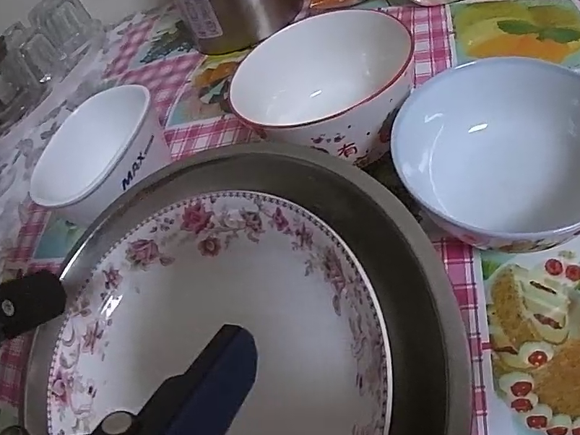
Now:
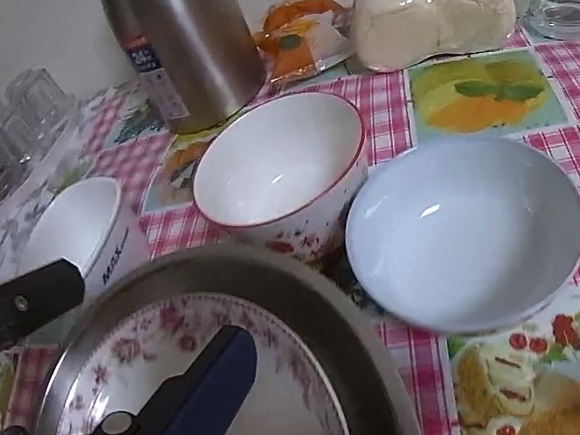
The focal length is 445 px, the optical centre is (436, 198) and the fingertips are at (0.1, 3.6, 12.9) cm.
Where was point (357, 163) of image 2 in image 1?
[404, 76]
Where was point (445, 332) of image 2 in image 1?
[483, 242]
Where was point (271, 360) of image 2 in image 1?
[301, 265]
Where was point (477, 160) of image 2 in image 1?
[525, 83]
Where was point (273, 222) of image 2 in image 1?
[313, 124]
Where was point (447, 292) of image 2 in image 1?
[488, 203]
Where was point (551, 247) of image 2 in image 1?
out of view
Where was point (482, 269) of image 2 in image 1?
[525, 185]
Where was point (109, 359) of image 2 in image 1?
[122, 261]
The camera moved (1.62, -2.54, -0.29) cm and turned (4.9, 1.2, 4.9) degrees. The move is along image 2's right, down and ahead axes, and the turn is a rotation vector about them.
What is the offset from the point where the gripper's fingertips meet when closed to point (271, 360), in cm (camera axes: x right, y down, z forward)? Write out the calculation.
Match in image 1: (301, 265)
Lens distortion: too large to triangulate
Estimated depth: about 18.2 cm
Right of the camera: about -7.4 cm
Down from the camera: about 7.3 cm
Offset = (right, down, depth) - fingertips = (-7.4, 7.3, 18.2) - (0.1, 3.6, 12.9) = (-7.5, 3.7, 5.3) cm
Between the fingers? no
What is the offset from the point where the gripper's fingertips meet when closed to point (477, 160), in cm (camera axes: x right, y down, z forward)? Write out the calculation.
Match in image 1: (525, 83)
Lens distortion: too large to triangulate
Estimated depth: about 24.3 cm
Right of the camera = (x - centre x) * depth / focal length = (477 - 436) * 24.3 / 445 = 2.2 cm
Down from the camera = (y - centre y) * depth / focal length = (160 - 198) * 24.3 / 445 = -2.1 cm
Offset = (right, down, depth) - fingertips = (2.2, -2.1, 24.3) - (0.1, 3.6, 12.9) = (2.1, -5.7, 11.4) cm
Between the fingers? no
